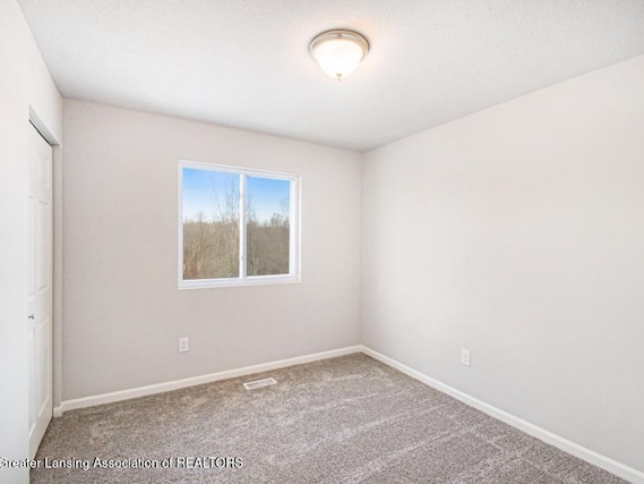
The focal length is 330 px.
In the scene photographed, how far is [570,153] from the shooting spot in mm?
2226

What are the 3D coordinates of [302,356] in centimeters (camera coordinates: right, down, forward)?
(-22, 129, 376)

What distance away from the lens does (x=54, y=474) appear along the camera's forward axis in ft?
6.36

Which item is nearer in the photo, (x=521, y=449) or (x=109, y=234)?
(x=521, y=449)

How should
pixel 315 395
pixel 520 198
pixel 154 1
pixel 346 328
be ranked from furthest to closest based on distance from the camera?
pixel 346 328 → pixel 315 395 → pixel 520 198 → pixel 154 1

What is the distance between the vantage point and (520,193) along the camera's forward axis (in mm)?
2520

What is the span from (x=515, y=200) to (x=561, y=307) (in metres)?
0.83

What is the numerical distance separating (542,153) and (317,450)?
2575mm

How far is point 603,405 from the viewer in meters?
2.06

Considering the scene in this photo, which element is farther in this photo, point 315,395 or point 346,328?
point 346,328

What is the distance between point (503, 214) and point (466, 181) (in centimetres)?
45

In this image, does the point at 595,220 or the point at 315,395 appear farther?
the point at 315,395

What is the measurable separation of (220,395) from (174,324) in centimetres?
75

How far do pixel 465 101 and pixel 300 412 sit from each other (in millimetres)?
2797

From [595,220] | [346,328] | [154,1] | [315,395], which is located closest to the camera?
[154,1]

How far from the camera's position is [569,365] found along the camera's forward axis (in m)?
2.22

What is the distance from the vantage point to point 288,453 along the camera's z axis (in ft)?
7.08

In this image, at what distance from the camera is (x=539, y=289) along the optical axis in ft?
7.86

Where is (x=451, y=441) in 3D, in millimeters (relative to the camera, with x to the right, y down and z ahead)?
(891, 1375, 2298)

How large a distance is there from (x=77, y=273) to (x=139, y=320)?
2.00 ft

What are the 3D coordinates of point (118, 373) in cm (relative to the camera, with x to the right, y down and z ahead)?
(-172, 111, 283)

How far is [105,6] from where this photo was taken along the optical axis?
5.21 ft

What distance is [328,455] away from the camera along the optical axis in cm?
215
